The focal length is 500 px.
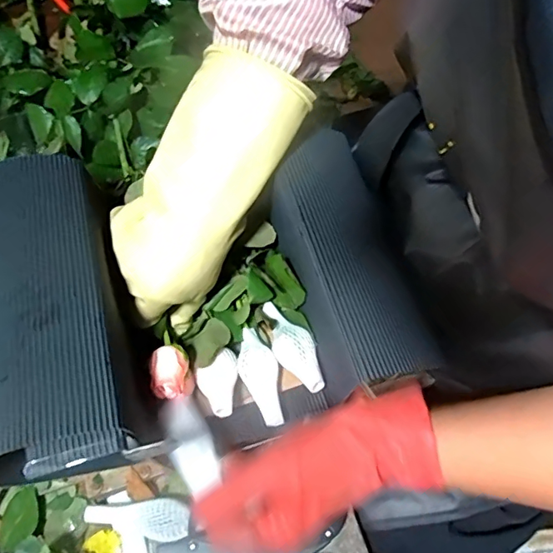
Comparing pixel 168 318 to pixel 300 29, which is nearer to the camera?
pixel 300 29

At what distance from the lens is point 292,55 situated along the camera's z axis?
0.34 m

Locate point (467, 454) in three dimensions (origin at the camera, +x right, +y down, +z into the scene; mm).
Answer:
(122, 114, 331)

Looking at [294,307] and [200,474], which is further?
[294,307]

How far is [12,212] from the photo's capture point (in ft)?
1.10

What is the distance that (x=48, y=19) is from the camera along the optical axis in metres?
0.69

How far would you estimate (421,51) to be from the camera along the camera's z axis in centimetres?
25.9

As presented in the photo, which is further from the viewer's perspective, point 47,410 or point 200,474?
point 200,474

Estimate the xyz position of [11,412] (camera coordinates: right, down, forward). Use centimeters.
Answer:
(-14.8, 7.6, 27.3)

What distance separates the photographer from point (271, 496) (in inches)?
12.58

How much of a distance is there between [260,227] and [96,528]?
290mm

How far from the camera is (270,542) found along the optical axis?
0.32 m

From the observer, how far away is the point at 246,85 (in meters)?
0.35

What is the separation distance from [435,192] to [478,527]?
0.29m

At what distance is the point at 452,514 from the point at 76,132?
479 millimetres

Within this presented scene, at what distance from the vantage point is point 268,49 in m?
0.34

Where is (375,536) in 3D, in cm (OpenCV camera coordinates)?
(8.5, 22.6, 44.6)

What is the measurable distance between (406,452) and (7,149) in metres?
0.50

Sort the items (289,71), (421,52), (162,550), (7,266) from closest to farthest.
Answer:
(421,52) < (7,266) < (289,71) < (162,550)

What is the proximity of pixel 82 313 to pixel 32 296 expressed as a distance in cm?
3.3

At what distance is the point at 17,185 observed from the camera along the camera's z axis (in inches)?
13.64

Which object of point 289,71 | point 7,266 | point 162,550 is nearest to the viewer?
point 7,266

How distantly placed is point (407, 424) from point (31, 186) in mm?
307
